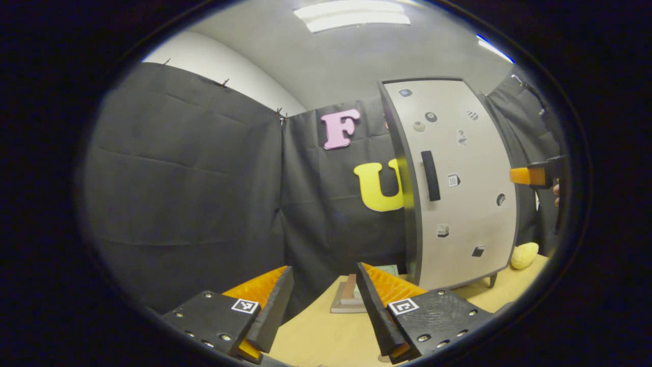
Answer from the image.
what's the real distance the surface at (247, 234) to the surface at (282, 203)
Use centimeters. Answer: Somewhere around 38.4 centimeters.
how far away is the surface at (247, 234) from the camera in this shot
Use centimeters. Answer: It's roughly 80.8 centimeters from the lens.
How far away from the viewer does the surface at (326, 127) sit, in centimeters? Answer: Estimated at 119.1 centimeters.
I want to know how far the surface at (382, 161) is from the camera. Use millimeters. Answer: About 969 millimeters from the camera.
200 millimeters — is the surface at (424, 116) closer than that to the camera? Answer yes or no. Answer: No
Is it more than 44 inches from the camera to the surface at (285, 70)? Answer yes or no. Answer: Yes
